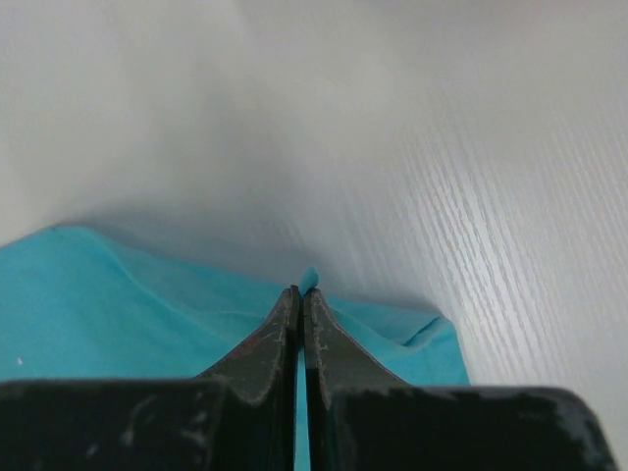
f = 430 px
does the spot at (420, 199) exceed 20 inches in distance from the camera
no

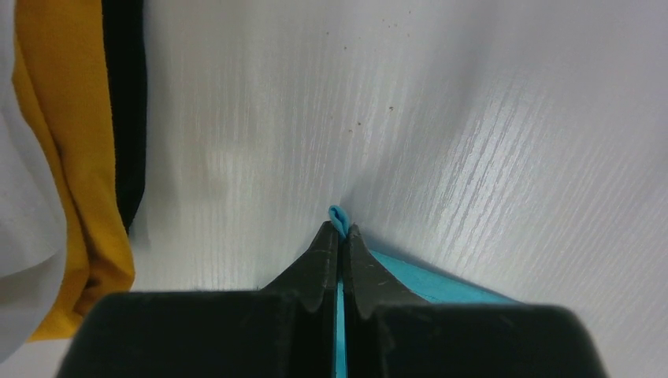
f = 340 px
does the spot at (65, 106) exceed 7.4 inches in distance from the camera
no

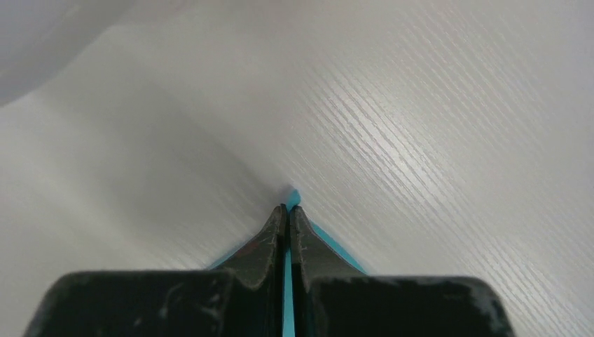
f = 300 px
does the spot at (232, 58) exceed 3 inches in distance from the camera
yes

